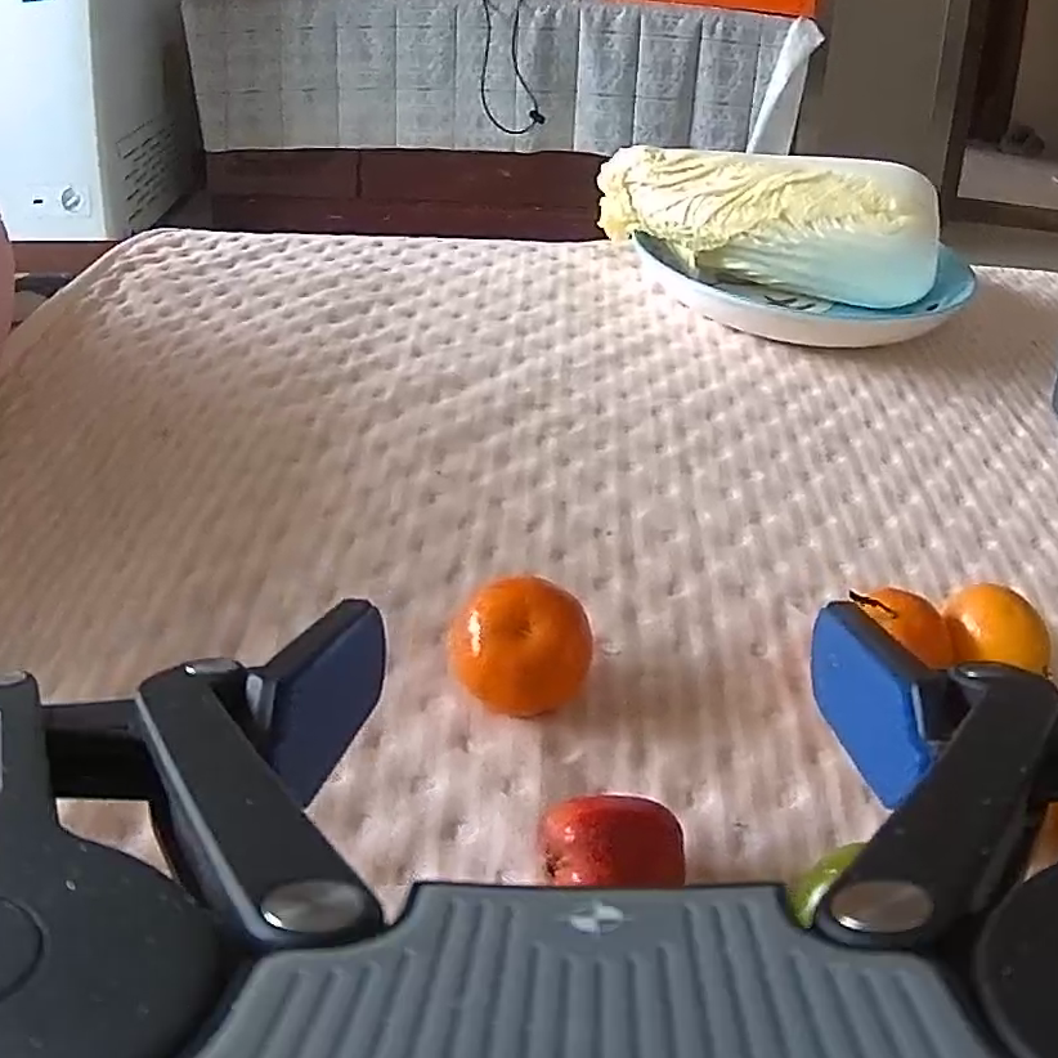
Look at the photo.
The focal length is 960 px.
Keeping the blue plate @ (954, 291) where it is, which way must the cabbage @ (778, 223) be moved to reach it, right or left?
Right
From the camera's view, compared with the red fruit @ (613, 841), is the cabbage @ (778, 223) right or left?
Right
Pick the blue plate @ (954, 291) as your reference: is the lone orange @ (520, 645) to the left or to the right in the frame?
Left
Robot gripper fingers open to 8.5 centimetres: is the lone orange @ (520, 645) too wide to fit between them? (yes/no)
No
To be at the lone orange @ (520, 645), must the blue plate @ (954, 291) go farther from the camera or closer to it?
Closer
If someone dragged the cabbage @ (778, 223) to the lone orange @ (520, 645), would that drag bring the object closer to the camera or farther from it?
Closer
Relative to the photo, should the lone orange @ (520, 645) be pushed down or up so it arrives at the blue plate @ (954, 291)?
Up
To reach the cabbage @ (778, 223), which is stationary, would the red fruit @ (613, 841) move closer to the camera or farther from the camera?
Farther
